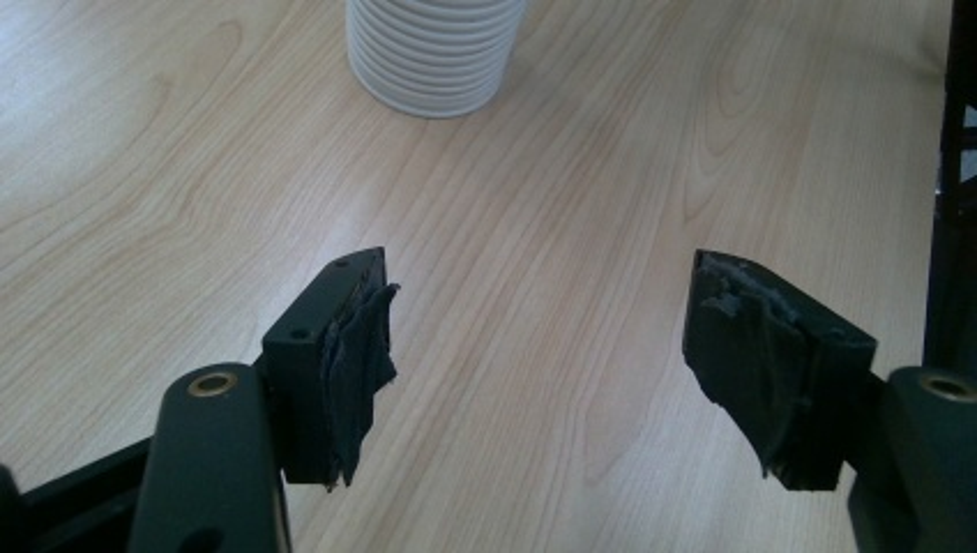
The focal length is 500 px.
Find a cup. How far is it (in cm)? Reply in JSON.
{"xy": [429, 47], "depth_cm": 18.7}
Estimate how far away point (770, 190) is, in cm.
24.8
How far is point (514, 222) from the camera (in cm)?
21.0
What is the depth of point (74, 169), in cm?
18.1
